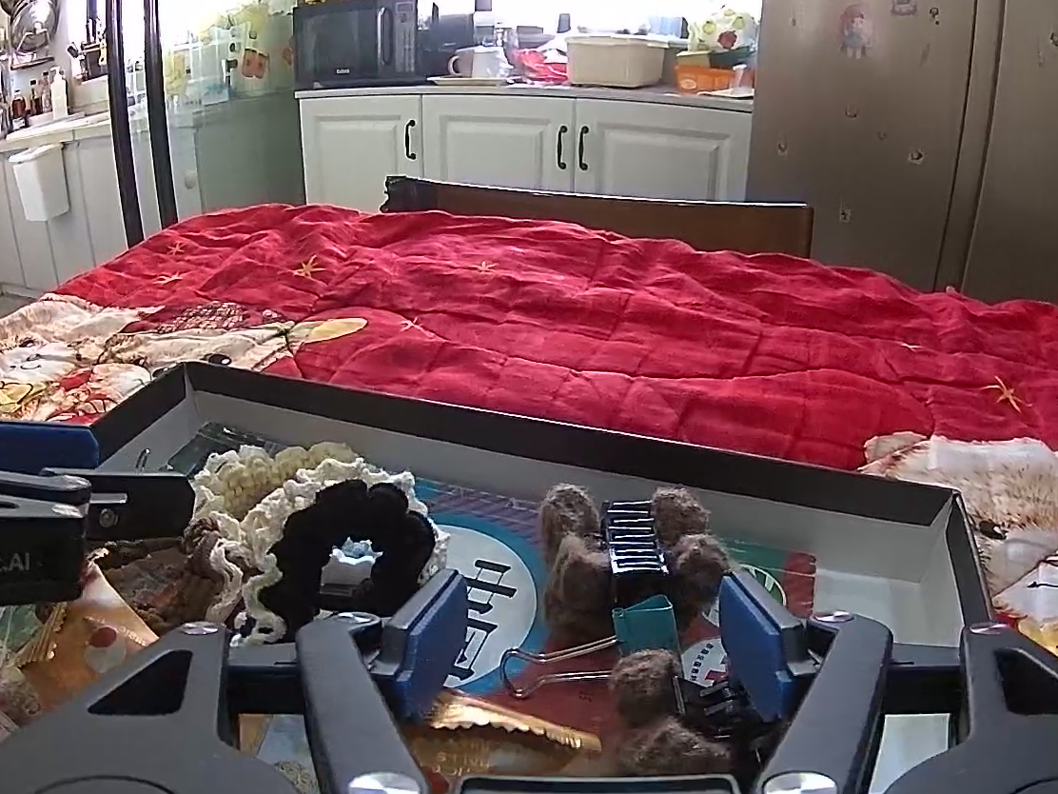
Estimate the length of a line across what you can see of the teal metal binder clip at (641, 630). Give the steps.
Real size ~ 1.6 cm
Endpoints: (615, 635), (675, 625)
Size in the image = sqrt((675 - 615)**2 + (635 - 625)**2) = 61 px
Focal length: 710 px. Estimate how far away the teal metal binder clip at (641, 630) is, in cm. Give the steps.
Distance = focal length * real size / size in the image = 710 * 1.6 / 61 = 18.6 cm
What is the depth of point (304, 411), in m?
0.269
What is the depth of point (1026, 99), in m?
1.010
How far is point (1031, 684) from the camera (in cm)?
7.3
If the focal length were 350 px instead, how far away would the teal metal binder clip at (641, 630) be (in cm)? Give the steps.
Distance = focal length * real size / size in the image = 350 * 1.6 / 61 = 9.2 cm
